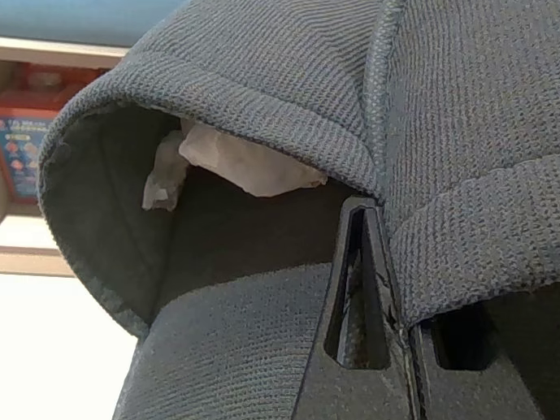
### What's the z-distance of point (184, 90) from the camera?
13.6cm

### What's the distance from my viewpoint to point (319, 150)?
13.0cm

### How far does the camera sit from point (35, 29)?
69.9cm

